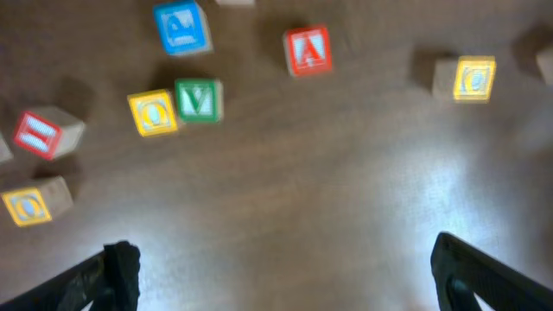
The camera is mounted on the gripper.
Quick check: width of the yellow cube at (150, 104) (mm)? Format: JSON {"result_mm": 31}
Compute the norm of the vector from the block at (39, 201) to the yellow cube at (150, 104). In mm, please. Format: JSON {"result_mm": 130}
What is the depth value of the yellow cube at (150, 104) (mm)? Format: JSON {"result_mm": 214}
